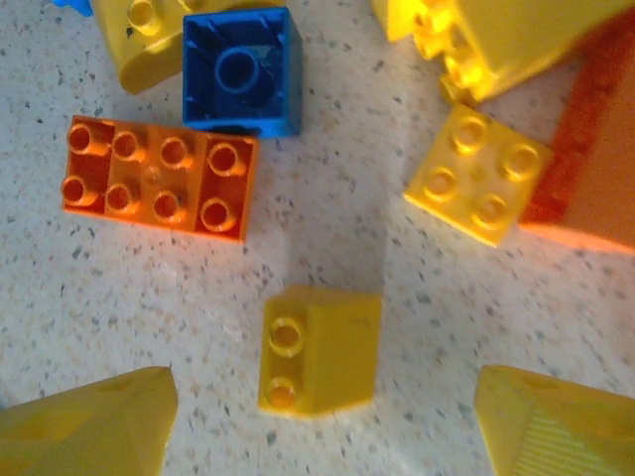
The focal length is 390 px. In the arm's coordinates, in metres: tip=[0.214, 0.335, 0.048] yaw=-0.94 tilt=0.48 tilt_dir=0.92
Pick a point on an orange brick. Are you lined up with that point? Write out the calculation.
Orange brick: at (180, 178)
Going straight down, the gripper lands at: (330, 371)
Error right in the image: about -0.047 m
Error up in the image: about 0.055 m
Image right, in the arm's axes = (cos(yaw), sin(yaw)) = (cos(-0.94), sin(-0.94)) = (0.590, -0.808)
Image up, in the arm's axes = (-sin(yaw), cos(yaw)) = (0.808, 0.590)
Move = error right * image right + error up * image up = -0.047 * (0.590, -0.808) + 0.055 * (0.808, 0.590) = (0.017, 0.070) m
New position = tip + move = (0.214, 0.335) + (0.017, 0.070) = (0.231, 0.405) m
Length of the move = sqrt(0.017^2 + 0.070^2) = 0.072 m
Lined up (within 0.02 m)? 0.072 >= 0.02, so no
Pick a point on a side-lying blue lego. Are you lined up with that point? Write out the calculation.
Side-lying blue lego: at (241, 54)
Going straight down, the gripper lands at: (330, 371)
Error right in the image: about -0.025 m
Error up in the image: about 0.089 m
Image right, in the arm's axes = (cos(yaw), sin(yaw)) = (cos(-0.94), sin(-0.94)) = (0.590, -0.808)
Image up, in the arm's axes = (-sin(yaw), cos(yaw)) = (0.808, 0.590)
Move = error right * image right + error up * image up = -0.025 * (0.590, -0.808) + 0.089 * (0.808, 0.590) = (0.057, 0.073) m
New position = tip + move = (0.214, 0.335) + (0.057, 0.073) = (0.271, 0.408) m
Length of the move = sqrt(0.057^2 + 0.073^2) = 0.093 m
Lined up (within 0.02 m)? 0.093 >= 0.02, so no
